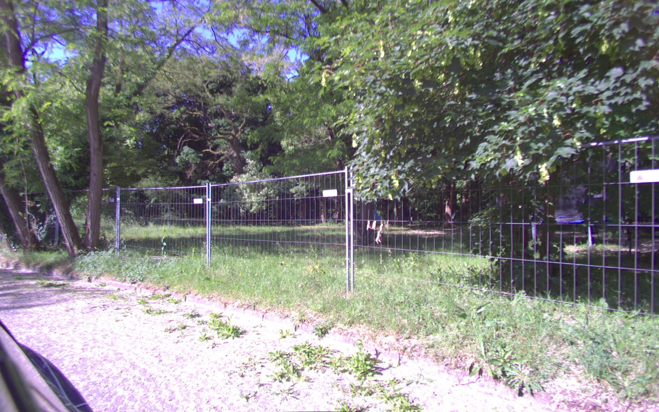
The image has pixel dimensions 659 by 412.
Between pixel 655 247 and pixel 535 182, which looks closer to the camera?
pixel 535 182

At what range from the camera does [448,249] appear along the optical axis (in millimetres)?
10736

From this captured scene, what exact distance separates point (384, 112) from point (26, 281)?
8.74m

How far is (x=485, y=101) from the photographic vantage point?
304cm

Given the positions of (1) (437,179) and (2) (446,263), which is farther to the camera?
(2) (446,263)

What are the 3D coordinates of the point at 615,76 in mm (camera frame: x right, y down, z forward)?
(2332, -999, 2746)

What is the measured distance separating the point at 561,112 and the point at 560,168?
42 cm

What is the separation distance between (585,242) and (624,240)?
1.87 metres

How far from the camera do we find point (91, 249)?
9039 millimetres

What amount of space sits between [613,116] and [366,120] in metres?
2.20

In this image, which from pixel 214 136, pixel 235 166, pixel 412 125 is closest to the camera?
pixel 412 125

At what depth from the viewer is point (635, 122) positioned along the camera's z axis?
3125 mm

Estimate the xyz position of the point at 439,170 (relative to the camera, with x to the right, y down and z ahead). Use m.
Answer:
(1.15, -0.34, 3.41)

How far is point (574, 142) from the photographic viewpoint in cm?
261

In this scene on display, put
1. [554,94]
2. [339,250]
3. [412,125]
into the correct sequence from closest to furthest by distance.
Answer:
1. [554,94]
2. [412,125]
3. [339,250]

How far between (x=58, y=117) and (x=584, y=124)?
1180 centimetres

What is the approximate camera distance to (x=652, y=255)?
8.07 m

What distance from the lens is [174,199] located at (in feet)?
106

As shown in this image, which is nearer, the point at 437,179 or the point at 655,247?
the point at 437,179

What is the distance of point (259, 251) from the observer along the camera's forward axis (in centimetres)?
1009

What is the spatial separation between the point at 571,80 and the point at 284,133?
838cm

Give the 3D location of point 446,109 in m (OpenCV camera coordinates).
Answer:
(1.20, -0.92, 3.38)

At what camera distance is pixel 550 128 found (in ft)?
9.34
